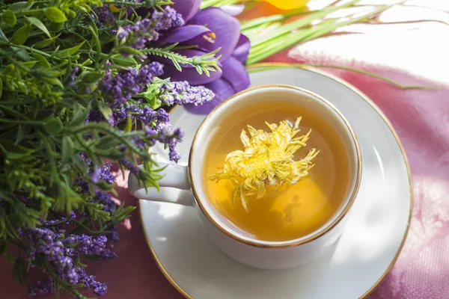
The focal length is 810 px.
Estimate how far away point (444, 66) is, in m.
0.494
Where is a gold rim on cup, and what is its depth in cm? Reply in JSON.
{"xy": [293, 242], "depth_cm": 39.2}
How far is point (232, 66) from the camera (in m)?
0.469
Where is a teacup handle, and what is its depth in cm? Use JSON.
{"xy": [166, 186], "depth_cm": 40.0}
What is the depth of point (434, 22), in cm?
50.4
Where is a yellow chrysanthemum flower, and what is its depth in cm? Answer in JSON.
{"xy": [266, 161], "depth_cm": 39.9}
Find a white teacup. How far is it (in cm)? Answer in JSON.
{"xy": [218, 223], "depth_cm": 39.9}
